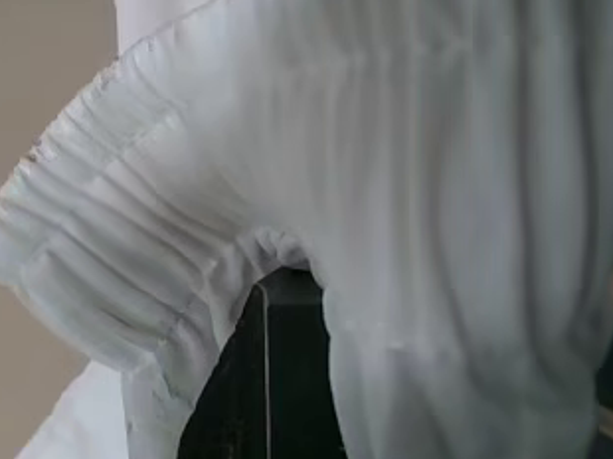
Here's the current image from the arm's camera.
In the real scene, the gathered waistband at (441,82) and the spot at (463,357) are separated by 2.4 centimetres, point to point.
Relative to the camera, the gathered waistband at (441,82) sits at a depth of 7.0 centimetres.
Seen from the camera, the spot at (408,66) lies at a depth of 7.2 centimetres.
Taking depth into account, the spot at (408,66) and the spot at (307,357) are 2.8 centimetres apart.
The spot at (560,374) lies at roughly 6.7 centimetres from the camera.
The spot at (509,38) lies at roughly 6.8 centimetres from the camera.
